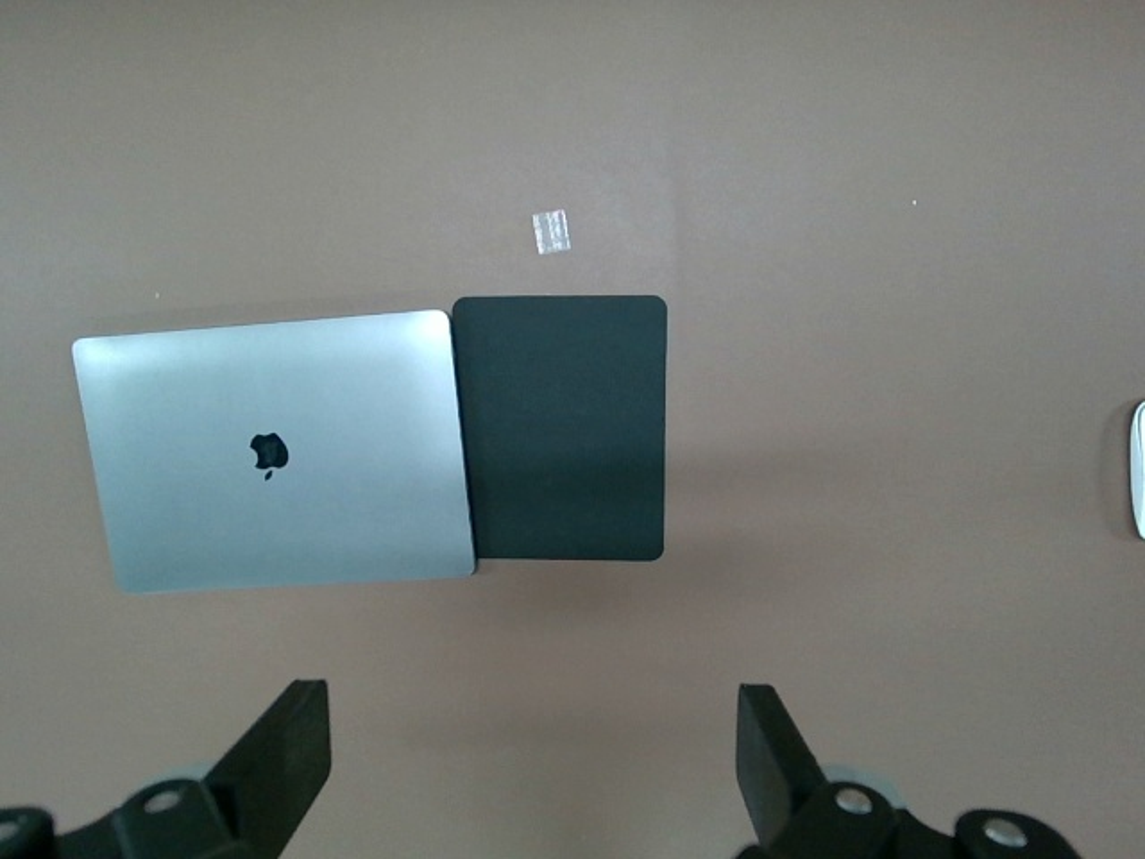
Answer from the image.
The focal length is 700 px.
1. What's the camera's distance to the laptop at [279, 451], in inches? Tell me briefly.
The laptop at [279, 451] has a depth from the camera of 21.2 in.
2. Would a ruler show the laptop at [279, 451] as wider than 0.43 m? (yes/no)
No.
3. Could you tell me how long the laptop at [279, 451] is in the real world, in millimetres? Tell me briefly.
The true length of the laptop at [279, 451], not its pixel size, is 299 mm.
